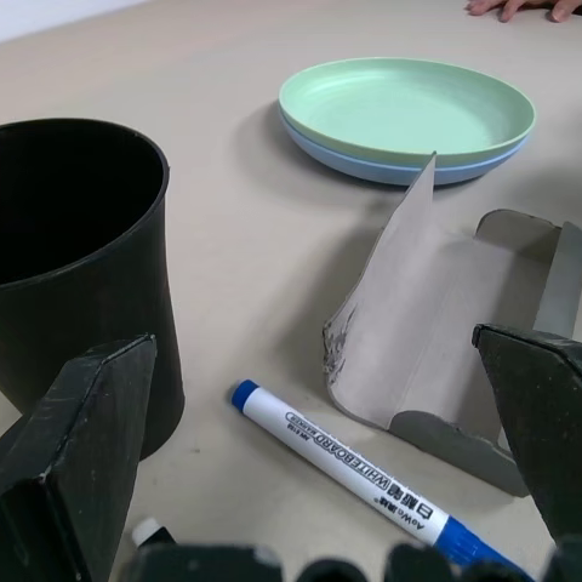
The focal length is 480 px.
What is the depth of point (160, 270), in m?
0.144
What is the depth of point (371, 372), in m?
0.231
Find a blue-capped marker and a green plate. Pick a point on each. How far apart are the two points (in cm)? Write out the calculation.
Blue-capped marker: at (369, 481), depth ≈ 18.4 cm
Green plate: at (377, 109), depth ≈ 40.2 cm
Difference in the image plane ≈ 23.4 cm
Depth difference = 40.2 − 18.4 = 21.8 cm
Total distance = √(difference in the image plane² + depth difference²) = √(23.4² + 21.8²) = 32.0 cm
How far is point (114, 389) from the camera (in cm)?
7.9
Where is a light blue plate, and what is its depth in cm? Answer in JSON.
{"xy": [360, 169], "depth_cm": 32.0}
